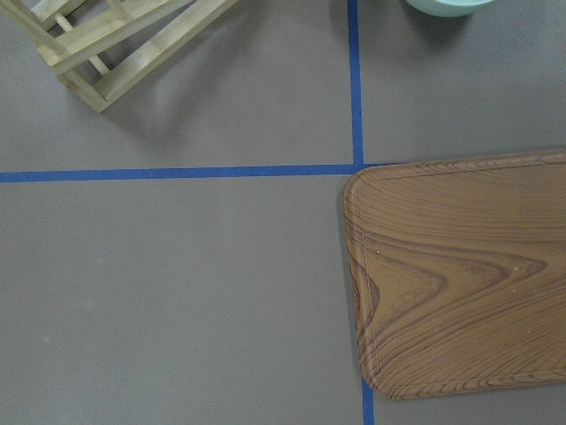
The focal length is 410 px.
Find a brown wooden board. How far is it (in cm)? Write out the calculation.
Position in the image: (456, 243)
Edge pixels: (453, 161), (474, 390)
Apparent size = sqrt((474 - 453)**2 + (390 - 161)**2) = 230 px
True size ~ 21.3 cm
Depth = focal length * true size / apparent size = 410 * 21.3 / 230 = 38.0 cm
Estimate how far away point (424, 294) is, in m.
0.384
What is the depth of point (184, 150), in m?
0.408
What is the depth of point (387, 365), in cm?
37.8
